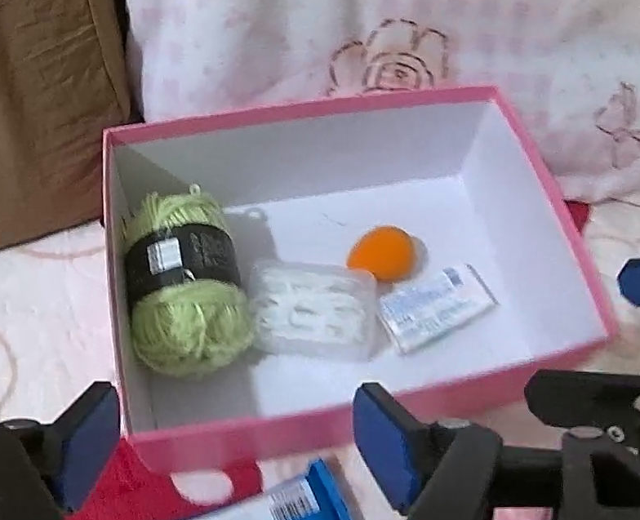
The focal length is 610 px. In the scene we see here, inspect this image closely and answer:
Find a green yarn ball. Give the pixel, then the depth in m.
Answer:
[187, 288], 0.356 m

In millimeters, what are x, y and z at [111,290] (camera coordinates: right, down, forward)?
(-113, 17, 318)

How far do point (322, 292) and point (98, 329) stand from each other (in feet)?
0.528

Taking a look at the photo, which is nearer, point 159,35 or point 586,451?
point 586,451

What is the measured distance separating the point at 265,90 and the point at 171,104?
0.233 ft

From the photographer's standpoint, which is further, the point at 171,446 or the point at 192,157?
the point at 192,157

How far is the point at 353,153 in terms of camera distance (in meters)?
0.456

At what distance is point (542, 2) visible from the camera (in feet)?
1.358

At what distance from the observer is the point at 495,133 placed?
44.4 centimetres

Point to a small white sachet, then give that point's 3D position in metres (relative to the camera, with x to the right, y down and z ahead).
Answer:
(437,308), at (0.084, 0.034, 0.428)

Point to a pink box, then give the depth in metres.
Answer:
[582,272], 0.361 metres

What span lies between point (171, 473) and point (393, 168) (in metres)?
0.287

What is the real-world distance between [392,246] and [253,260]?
0.105 meters

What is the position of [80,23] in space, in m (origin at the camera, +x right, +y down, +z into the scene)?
(-0.161, -0.165, 0.375)

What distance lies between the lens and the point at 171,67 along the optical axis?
418 millimetres

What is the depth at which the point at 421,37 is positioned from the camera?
1.398ft

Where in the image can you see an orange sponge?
[381,249]

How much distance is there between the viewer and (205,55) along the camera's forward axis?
1.324 feet

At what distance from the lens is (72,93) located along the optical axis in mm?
386

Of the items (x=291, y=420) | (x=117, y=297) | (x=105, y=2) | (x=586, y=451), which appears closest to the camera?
(x=586, y=451)

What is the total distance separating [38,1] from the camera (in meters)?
0.348
